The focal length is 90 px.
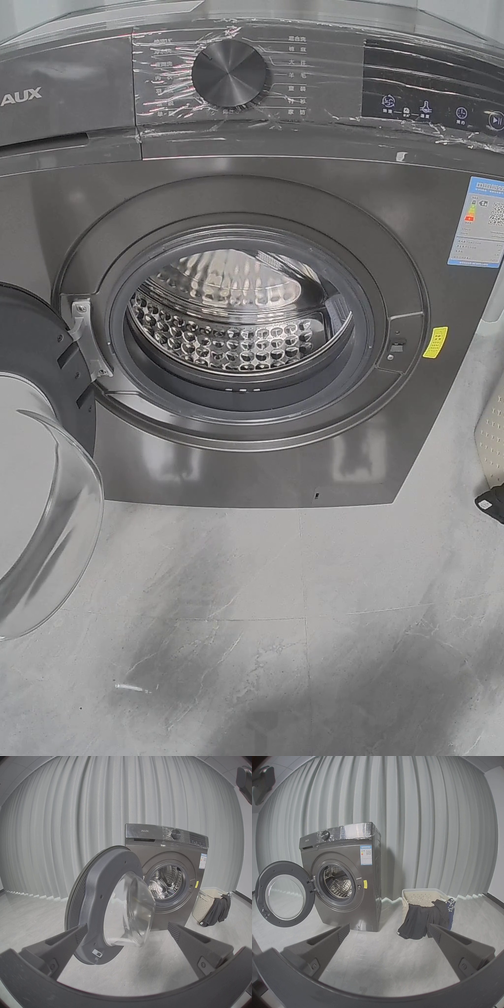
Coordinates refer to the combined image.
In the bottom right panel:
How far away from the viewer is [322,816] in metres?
0.868

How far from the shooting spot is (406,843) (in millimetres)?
943

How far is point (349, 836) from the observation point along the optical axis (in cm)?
43.6

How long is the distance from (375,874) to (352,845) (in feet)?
0.728

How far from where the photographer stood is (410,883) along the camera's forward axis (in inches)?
41.52

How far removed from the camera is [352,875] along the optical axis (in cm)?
53.7

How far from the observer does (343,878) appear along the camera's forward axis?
2.871 ft

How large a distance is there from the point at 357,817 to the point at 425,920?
122.3cm

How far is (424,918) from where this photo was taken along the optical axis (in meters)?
0.491

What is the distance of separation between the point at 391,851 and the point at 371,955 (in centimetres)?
102.8

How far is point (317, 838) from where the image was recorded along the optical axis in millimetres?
466

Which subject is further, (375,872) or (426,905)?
(426,905)

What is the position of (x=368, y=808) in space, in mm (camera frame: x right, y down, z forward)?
(-134, -860, 820)

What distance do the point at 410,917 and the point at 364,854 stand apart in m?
0.489

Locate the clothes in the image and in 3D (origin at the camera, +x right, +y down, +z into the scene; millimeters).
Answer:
[419,920], at (275, 261, 501)

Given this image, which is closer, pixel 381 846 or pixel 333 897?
pixel 333 897

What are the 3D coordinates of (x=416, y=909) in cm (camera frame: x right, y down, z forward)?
(24.3, 17.5, 49.9)

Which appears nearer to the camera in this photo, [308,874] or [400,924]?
[308,874]
